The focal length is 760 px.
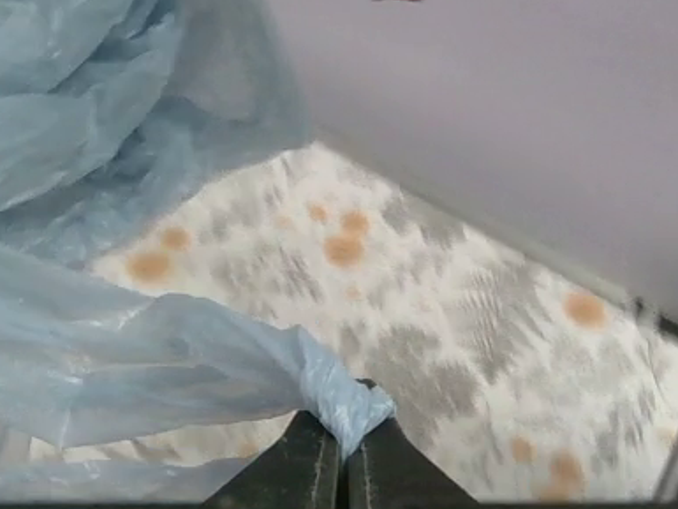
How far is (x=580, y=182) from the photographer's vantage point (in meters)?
0.76

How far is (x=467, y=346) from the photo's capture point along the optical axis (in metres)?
0.66

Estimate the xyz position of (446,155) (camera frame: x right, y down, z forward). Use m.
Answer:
(0.117, -0.106, 0.825)

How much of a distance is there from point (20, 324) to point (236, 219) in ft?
1.75

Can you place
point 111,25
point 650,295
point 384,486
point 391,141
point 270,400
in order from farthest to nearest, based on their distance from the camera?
point 391,141
point 650,295
point 111,25
point 270,400
point 384,486

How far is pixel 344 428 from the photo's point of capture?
0.364ft

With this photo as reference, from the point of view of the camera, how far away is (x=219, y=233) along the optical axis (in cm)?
71.4

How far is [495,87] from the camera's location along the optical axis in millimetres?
751

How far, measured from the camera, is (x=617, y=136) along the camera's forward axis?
2.326ft

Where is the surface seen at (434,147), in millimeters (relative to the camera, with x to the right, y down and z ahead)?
(105, -116, 831)

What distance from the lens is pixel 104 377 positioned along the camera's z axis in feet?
0.61

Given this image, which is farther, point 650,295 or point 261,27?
point 650,295

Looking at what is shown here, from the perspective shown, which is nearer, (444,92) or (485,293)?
(485,293)

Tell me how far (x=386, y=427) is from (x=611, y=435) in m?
0.57

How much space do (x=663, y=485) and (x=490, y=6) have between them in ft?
1.47

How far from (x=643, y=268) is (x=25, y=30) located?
2.296 ft

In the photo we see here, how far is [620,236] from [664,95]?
164 mm

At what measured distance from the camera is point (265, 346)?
0.15m

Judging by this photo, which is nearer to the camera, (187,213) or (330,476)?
(330,476)

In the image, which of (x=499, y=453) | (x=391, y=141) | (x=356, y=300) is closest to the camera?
(x=499, y=453)

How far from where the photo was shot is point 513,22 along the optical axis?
70.0 centimetres

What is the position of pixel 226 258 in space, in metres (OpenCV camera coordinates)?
(-0.102, 0.004, 0.696)

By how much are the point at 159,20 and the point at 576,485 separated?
51.5 cm
